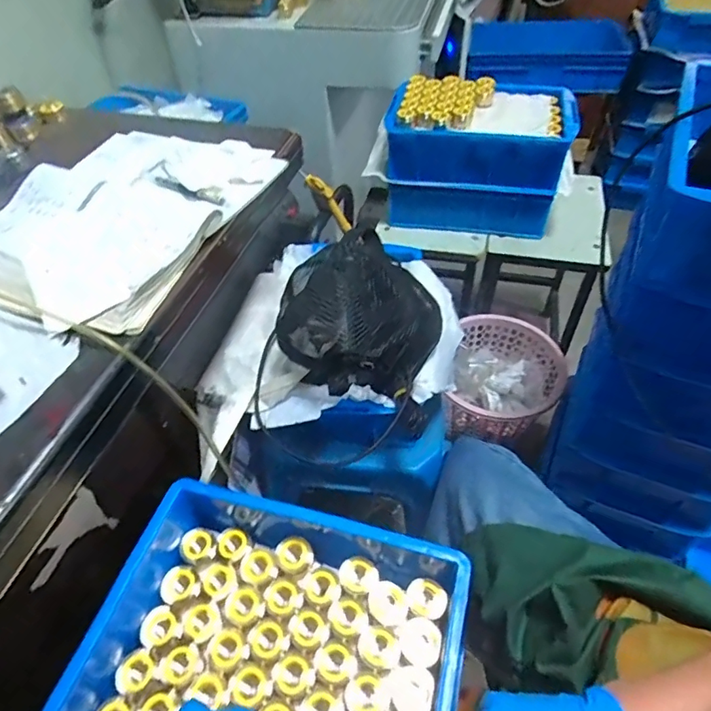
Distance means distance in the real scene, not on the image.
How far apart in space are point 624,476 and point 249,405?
0.564 m

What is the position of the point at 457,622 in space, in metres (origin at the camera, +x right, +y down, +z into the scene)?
(0.097, 0.252, 0.464)

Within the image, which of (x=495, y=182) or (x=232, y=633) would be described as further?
(x=495, y=182)

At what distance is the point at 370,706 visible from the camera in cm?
47.0

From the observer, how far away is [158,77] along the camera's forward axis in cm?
132.7

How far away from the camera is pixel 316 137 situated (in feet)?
4.365

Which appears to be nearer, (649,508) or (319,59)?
(649,508)

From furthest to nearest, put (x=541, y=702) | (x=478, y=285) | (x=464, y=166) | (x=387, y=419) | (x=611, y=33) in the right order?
(x=611, y=33)
(x=478, y=285)
(x=464, y=166)
(x=387, y=419)
(x=541, y=702)

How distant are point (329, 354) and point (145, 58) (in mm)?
1135

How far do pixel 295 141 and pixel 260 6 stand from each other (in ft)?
2.108

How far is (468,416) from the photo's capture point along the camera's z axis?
3.488 ft

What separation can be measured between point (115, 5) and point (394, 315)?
113.8 cm

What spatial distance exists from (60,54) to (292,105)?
2.463 feet

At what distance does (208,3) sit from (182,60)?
0.137 metres

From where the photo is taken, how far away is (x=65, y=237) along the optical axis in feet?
1.752

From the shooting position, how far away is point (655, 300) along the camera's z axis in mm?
531

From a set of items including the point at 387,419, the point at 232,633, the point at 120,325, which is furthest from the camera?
the point at 387,419

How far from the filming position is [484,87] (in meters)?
0.983

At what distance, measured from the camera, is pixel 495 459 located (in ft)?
2.100

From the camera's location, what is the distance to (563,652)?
45.9cm

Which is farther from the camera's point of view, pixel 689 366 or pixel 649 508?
pixel 649 508

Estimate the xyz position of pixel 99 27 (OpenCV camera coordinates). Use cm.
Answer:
(-61.9, -79.3, 118.9)

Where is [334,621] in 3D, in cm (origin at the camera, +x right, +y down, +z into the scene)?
(-2.1, 27.5, 50.7)
